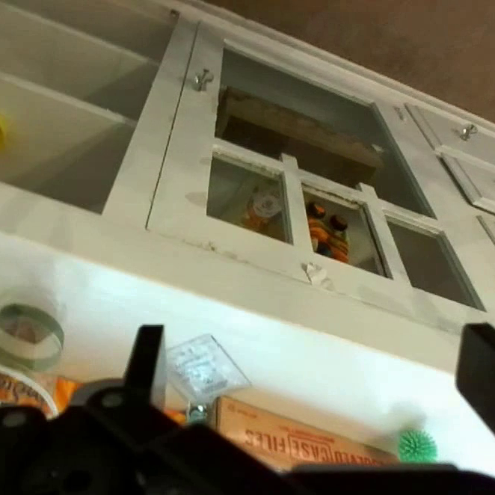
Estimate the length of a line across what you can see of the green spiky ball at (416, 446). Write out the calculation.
Real span ≈ 3.6 cm
Endpoints: (398, 446), (436, 446)
Apparent span = 436 - 398 = 38 px
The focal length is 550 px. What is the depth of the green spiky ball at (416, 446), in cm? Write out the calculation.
Depth = focal length × real span / apparent span = 550 × 3.6 / 38 = 52.1 cm
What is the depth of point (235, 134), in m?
0.935
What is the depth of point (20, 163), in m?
0.793
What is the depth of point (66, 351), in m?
0.496
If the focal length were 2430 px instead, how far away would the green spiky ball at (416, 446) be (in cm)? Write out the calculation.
Depth = focal length × real span / apparent span = 2430 × 3.6 / 38 = 230.2 cm
